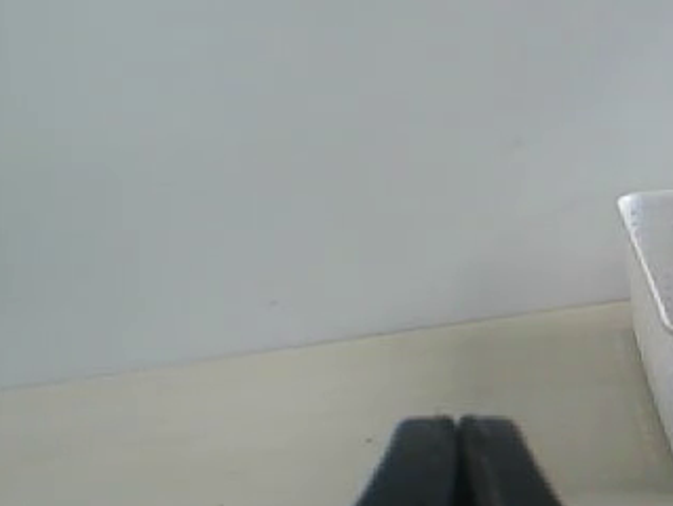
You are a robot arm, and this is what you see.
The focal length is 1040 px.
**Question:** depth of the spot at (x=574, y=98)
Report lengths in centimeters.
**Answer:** 58.1 centimeters.

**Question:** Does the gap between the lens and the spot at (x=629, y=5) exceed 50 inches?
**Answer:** nope

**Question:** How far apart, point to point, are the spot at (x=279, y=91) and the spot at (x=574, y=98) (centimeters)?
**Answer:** It comes to 16.7 centimeters.

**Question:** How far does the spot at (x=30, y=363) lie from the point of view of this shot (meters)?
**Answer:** Approximately 0.644 meters.

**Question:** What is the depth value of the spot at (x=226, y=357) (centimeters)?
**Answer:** Somewhere near 64.1 centimeters.

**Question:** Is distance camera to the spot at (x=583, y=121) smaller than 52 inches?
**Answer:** yep

